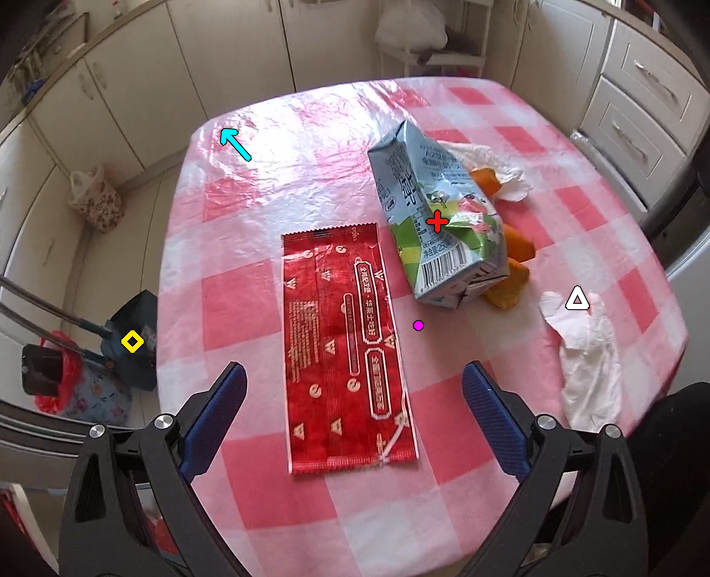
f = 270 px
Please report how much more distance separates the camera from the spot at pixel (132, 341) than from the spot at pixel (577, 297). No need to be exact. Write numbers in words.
Thirty-eight centimetres
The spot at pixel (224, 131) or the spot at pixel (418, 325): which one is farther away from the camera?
The spot at pixel (224, 131)
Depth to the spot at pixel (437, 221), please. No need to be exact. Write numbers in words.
Fourteen centimetres
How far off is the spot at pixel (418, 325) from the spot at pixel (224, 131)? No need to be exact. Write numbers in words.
Thirty-two centimetres
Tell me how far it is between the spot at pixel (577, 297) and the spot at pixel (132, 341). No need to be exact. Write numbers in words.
Eighty-six centimetres
